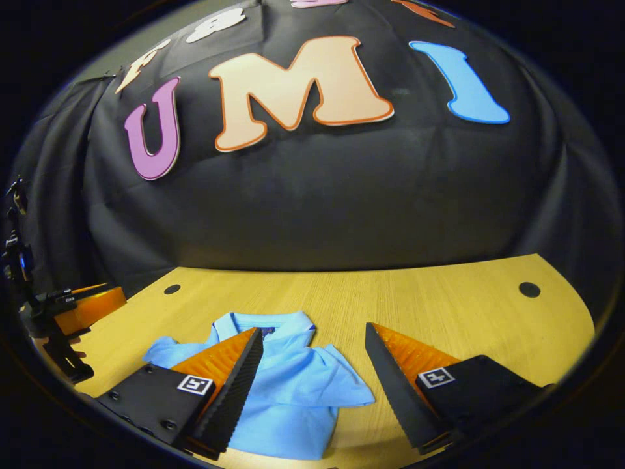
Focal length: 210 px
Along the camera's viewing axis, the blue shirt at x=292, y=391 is seven inches out.
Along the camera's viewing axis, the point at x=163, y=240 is twenty inches out.
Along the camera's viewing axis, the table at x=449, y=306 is eleven inches out.
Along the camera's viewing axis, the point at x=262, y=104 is thirteen inches out.
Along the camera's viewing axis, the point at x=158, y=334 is eleven inches out.
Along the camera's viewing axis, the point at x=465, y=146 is eleven inches out.
